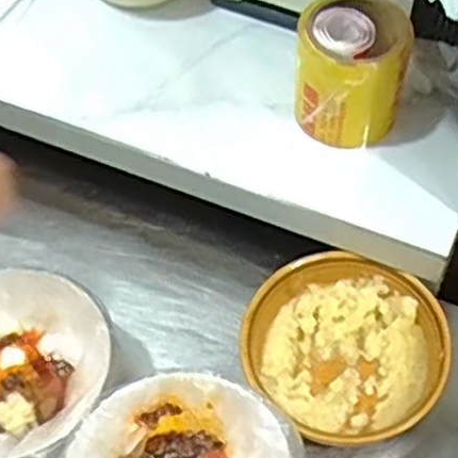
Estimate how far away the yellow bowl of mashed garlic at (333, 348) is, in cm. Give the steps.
Edges: (239, 345), (452, 345)
Real size ≈ 18.8 cm
Apparent size = 452 - 239 = 213 px
Focal length ≈ 770 px
Distance from the camera = focal length · real size / apparent size = 770 · 18.8 / 213 = 68.0 cm
